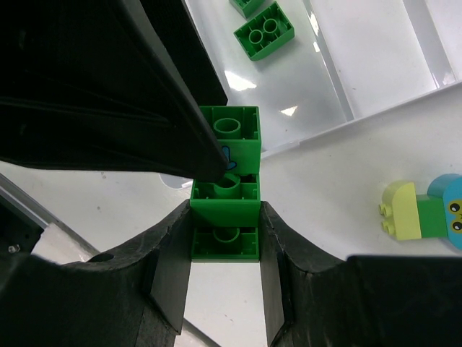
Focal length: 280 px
> Is there more horizontal room between the yellow-green lego at (398, 206) and the left edge of the photo than between it and the right edge?
yes
> Is pulling the longer green lego at (225, 206) to the right in the photo a way to move it away from the yellow-green lego at (398, 206)?
no
> Would a person facing the camera see the green brick at (430, 206) to the left of the longer green lego at (225, 206)?
yes
> Pushing the green brick at (430, 206) rightward: does that bring it nearer the image centre?
no
